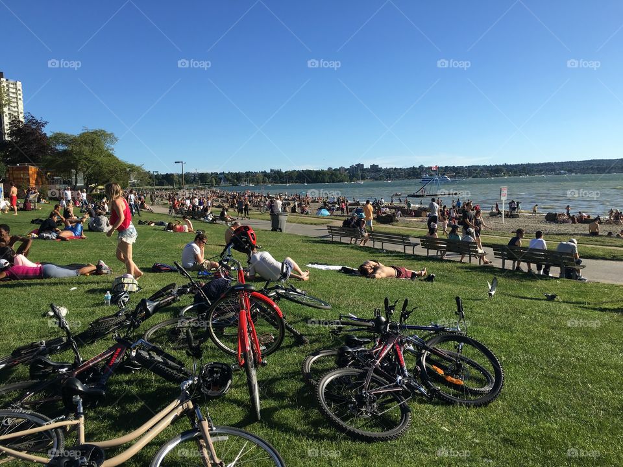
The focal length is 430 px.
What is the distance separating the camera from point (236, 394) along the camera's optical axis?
4.41 metres

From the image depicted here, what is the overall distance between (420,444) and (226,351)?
245 centimetres

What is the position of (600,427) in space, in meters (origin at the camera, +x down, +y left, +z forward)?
(1.86, -2.76, 4.07)

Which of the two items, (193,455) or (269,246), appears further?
(269,246)

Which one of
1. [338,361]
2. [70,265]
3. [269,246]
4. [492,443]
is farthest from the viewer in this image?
[269,246]

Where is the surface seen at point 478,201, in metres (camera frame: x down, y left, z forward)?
(-5.95, -30.96, 78.88)

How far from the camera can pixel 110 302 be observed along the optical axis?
22.4 feet

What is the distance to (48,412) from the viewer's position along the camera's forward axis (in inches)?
157

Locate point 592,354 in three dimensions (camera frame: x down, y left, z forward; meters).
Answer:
(1.67, -3.87, 5.86)

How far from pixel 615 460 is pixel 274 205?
851 inches

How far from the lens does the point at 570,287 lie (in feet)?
38.5

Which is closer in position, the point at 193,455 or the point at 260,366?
the point at 193,455

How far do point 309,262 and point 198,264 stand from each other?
15.8 feet

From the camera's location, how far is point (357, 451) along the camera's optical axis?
3.63 meters

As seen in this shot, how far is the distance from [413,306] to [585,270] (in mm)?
10680

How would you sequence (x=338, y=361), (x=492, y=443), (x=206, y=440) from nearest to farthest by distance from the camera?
(x=206, y=440) < (x=492, y=443) < (x=338, y=361)

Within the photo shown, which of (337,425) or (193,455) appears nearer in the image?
(193,455)

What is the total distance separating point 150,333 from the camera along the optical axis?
5.29 metres

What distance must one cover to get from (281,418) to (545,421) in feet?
8.45

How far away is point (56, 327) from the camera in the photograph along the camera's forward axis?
19.6ft

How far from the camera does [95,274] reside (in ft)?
31.2

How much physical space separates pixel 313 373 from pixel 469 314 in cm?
394

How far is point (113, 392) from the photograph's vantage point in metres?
4.34
